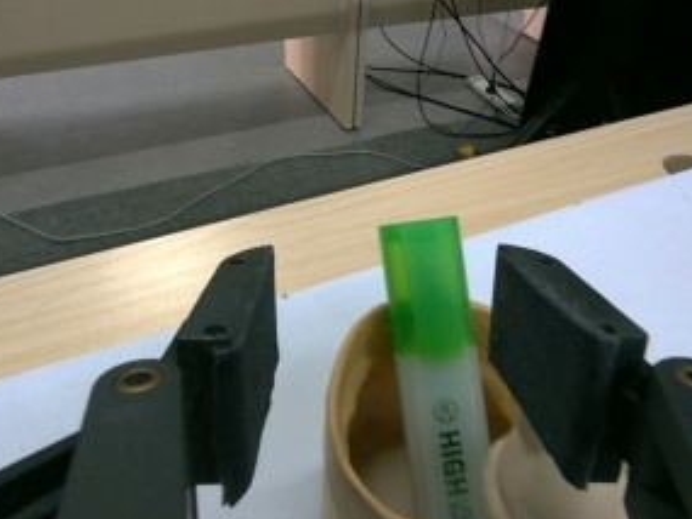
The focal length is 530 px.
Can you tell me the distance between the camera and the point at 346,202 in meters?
0.377

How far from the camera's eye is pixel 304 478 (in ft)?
0.681

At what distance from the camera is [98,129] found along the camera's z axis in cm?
180.6

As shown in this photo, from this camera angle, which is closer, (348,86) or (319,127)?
(348,86)

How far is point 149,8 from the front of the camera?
1335 millimetres

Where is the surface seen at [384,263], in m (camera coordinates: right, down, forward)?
(0.012, 0.001, 0.159)

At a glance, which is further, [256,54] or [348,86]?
[256,54]

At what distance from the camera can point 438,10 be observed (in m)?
1.602

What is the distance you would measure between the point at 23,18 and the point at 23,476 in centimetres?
151.5

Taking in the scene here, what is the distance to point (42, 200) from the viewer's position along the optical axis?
1.511m

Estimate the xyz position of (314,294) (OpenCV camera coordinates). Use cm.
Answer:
(-1.7, 1.9, 28.1)

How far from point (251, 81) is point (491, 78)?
3.108 feet

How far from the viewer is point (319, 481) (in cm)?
20.7

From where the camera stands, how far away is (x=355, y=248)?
0.341 meters

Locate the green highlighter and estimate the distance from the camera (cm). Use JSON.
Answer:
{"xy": [430, 357], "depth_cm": 15.2}

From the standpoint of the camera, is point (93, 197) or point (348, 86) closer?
point (93, 197)

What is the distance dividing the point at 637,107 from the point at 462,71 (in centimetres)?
91.9

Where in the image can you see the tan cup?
[353, 445]
